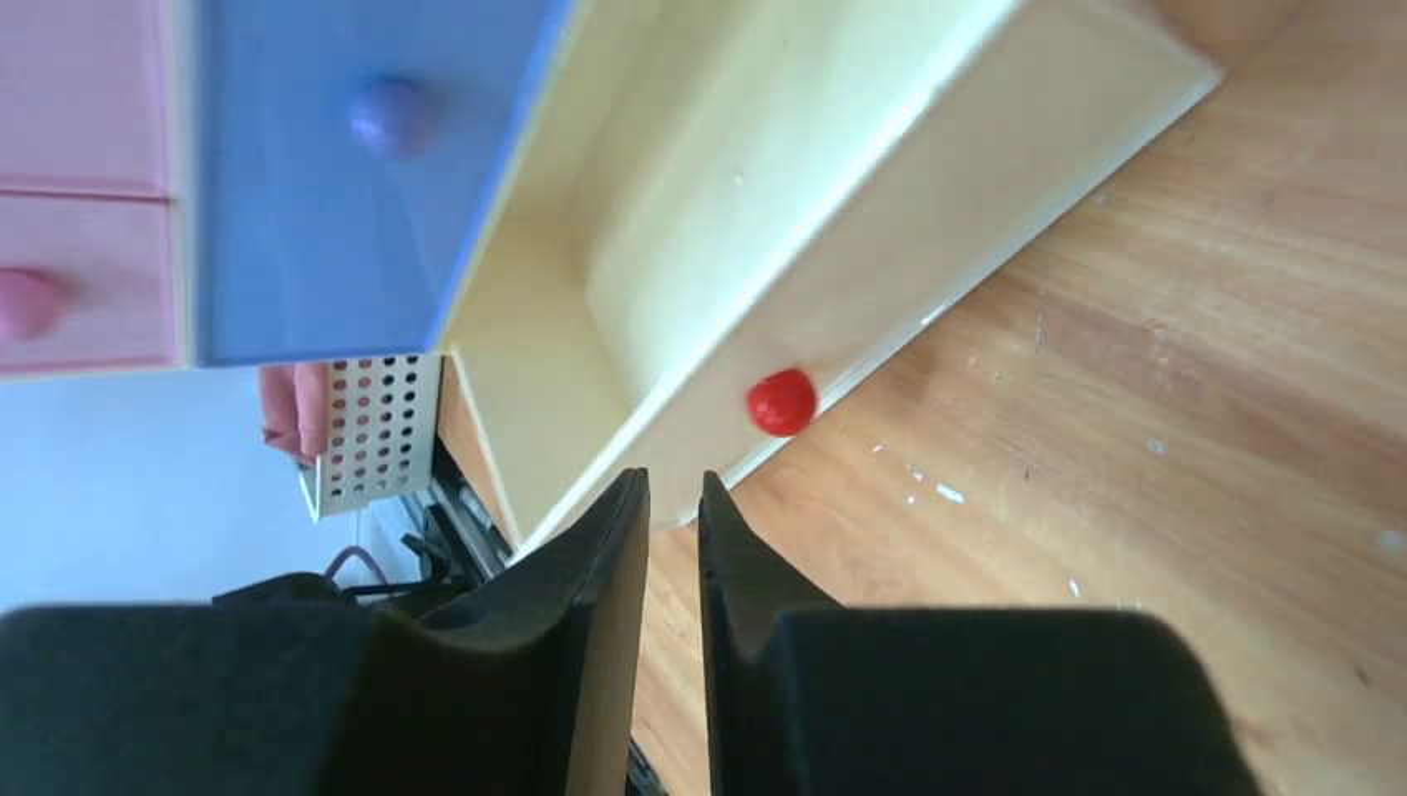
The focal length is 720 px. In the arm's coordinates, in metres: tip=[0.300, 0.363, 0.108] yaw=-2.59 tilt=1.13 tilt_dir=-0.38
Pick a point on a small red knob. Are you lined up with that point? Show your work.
Small red knob: at (783, 402)
Going straight down, the gripper lands at: (919, 452)
Offset right in the picture ≈ -0.013 m
Offset up in the picture ≈ 0.015 m
Picture right, in the arm's axes = (cos(yaw), sin(yaw)) = (cos(-2.59), sin(-2.59)) = (-0.852, -0.524)
Picture up, in the arm's axes = (-sin(yaw), cos(yaw)) = (0.524, -0.852)
Move = offset right × picture right + offset up × picture up = -0.013 × (-0.852, -0.524) + 0.015 × (0.524, -0.852) = (0.019, -0.006) m
New position = tip + move = (0.300, 0.363) + (0.019, -0.006) = (0.319, 0.357) m
Length of the move = √(0.019² + (-0.006)²) = 0.01992 m
Lined up (within 0.02 m)? 0.01992 < 0.02, so yes
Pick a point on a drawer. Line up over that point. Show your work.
Drawer: at (80, 45)
Going straight down, the gripper lands at: (919, 452)
Offset right in the picture ≈ -0.068 m
Offset up in the picture ≈ 0.088 m
Picture right, in the arm's axes = (cos(yaw), sin(yaw)) = (cos(-2.59), sin(-2.59)) = (-0.852, -0.524)
Picture up, in the arm's axes = (-sin(yaw), cos(yaw)) = (0.524, -0.852)
Move = offset right × picture right + offset up × picture up = -0.068 × (-0.852, -0.524) + 0.088 × (0.524, -0.852) = (0.104, -0.039) m
New position = tip + move = (0.300, 0.363) + (0.104, -0.039) = (0.404, 0.324) m
Length of the move = √(0.104² + (-0.039)²) = 0.111 m
Already lined up (within 0.02 m)? 0.111 ≥ 0.02, so no
